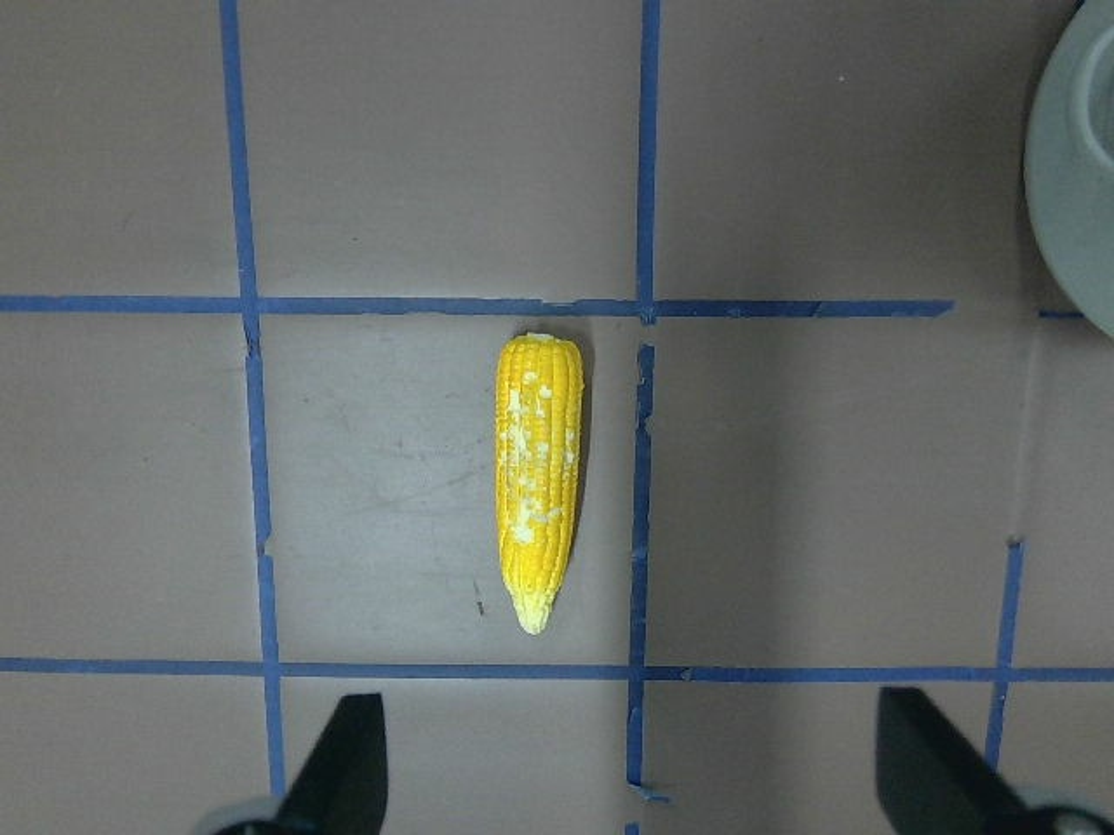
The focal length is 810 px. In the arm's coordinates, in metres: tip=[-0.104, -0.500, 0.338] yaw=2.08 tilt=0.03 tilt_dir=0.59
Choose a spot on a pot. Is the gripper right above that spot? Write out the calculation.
Pot: pixel (1078, 174)
Going straight down, the gripper lands at: (584, 436)
Error right in the picture ≈ 0.266 m
Error up in the picture ≈ 0.145 m
Picture right, in the arm's axes = (cos(yaw), sin(yaw)) = (cos(2.08), sin(2.08)) = (-0.487, 0.873)
Picture up, in the arm's axes = (-sin(yaw), cos(yaw)) = (-0.873, -0.487)
Move = error right × picture right + error up × picture up = 0.266 × (-0.487, 0.873) + 0.145 × (-0.873, -0.487) = (-0.256, 0.162) m
New position = tip + move = (-0.104, -0.500) + (-0.256, 0.162) = (-0.360, -0.338) m
Length of the move = √((-0.256)² + 0.162²) = 0.303 m
Lined up (within 0.02 m)? 0.303 ≥ 0.02, so no
